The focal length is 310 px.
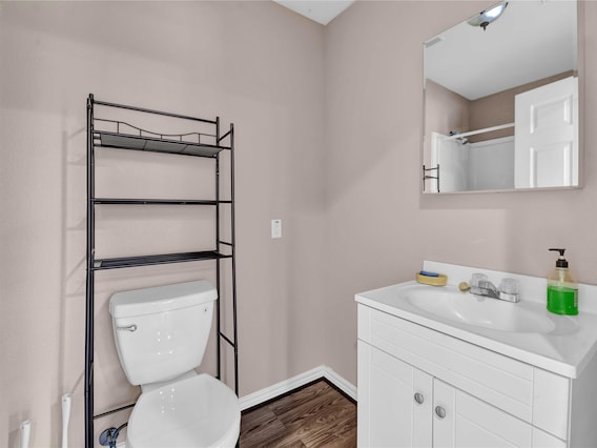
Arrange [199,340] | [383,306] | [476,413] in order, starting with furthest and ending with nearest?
[199,340] > [383,306] > [476,413]

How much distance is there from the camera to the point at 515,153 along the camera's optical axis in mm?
1197

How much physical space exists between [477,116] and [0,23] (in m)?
1.99

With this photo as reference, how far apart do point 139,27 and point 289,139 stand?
0.97m

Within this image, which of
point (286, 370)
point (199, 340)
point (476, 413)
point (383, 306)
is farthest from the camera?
point (286, 370)

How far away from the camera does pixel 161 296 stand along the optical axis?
4.63 ft

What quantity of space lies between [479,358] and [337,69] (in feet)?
6.04

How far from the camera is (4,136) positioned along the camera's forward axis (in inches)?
47.7

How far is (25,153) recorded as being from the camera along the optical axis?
49.0 inches

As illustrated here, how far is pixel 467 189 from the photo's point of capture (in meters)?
1.35

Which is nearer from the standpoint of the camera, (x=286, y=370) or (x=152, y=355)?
(x=152, y=355)

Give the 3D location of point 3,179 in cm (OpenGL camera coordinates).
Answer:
(-119, 18, -121)

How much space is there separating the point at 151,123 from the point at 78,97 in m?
0.31

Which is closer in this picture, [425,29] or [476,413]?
[476,413]

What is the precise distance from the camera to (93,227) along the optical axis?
123 centimetres

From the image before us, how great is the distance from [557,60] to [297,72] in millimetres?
1383

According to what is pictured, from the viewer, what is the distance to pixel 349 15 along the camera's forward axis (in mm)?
1932

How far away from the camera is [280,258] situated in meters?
1.97

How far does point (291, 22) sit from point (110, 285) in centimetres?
189

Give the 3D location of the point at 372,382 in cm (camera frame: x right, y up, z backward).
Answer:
(30, -64, -124)

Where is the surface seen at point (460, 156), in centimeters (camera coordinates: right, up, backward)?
(73, 31, -139)

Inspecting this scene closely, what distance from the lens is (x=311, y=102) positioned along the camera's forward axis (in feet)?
6.89

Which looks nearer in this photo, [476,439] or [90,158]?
[476,439]
